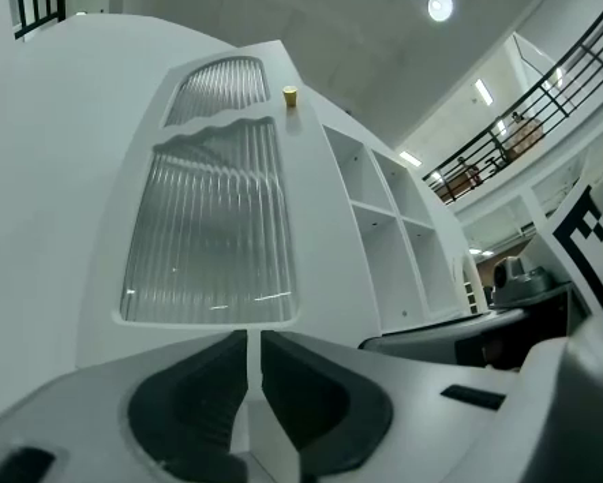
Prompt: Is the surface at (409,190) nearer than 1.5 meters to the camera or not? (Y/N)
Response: Y

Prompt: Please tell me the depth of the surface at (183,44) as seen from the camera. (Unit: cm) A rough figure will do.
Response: 89

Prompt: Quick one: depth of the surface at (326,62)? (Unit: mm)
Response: 3379

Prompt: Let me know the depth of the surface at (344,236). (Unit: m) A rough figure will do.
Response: 0.17

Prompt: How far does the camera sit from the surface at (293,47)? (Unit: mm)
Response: 3005

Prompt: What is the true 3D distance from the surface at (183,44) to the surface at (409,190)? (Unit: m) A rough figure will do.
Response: 1.65

